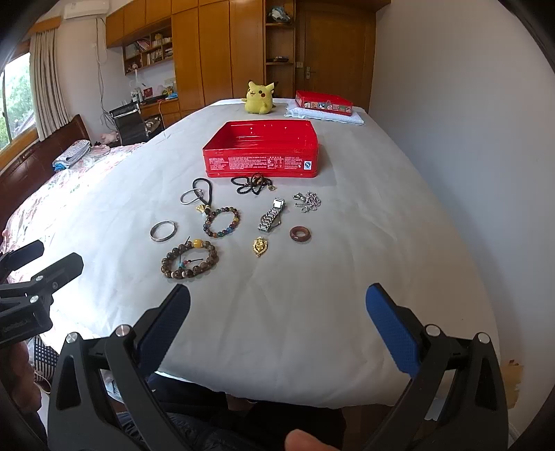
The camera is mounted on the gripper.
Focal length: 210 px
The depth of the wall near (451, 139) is 859 millimetres.
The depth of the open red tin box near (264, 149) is 407 millimetres.
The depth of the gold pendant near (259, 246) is 302 millimetres.
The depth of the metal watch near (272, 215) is 348 millimetres.
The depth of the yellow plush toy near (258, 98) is 812 millimetres.
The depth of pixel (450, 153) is 892 millimetres.
